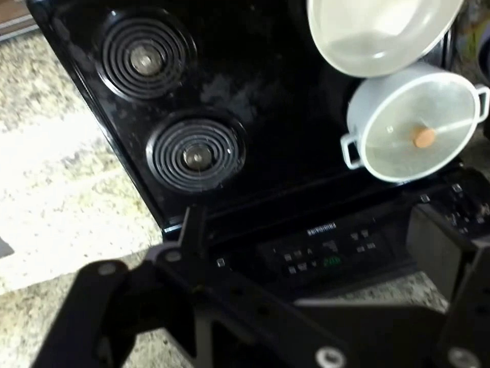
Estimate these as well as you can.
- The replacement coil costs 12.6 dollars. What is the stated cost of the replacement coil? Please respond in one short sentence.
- The replacement coil costs 12.6 dollars.
- Depth of the thing @ [39, 163] from the viewer, in cm?
- 84.8cm
- Does the lidded pot @ [403, 122] surpass 10cm in width? Return a boolean.
- true
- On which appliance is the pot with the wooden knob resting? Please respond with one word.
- Stove
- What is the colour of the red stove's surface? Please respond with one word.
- Black, not red.
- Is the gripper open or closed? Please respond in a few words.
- The gripper is open.
- what is distance of the stove @ [289, 138] to the camera
[cm]
- 84.8cm
